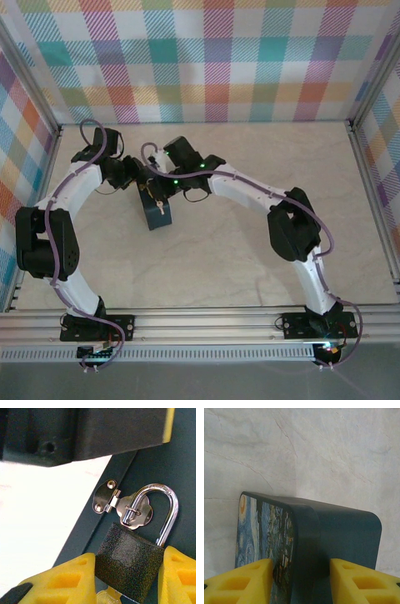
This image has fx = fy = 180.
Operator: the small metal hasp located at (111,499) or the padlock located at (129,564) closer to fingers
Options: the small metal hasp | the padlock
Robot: the padlock
